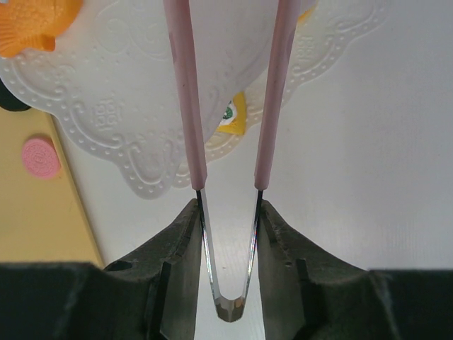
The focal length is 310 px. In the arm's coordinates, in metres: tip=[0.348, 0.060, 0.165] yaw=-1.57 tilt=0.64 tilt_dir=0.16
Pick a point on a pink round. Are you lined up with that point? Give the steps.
Pink round: at (38, 152)
Where the gripper would land, going straight down: (250, 146)
Error right in the image ≈ -0.226 m
Error up in the image ≈ -0.011 m
Image right, in the arm's axes = (cos(yaw), sin(yaw)) = (cos(-1.57), sin(-1.57)) = (0.001, -1.000)
Image up, in the arm's axes = (-sin(yaw), cos(yaw)) = (1.000, 0.001)
Move = error right × image right + error up × image up = -0.226 × (0.001, -1.000) + (-0.011) × (1.000, 0.001) = (-0.011, 0.226) m
Goal = tip + move = (0.348, 0.060) + (-0.011, 0.226) = (0.337, 0.286) m
Distance to move = √((-0.011)² + 0.226²) = 0.226 m
Lined up (within 0.02 m)? 0.226 ≥ 0.02, so no
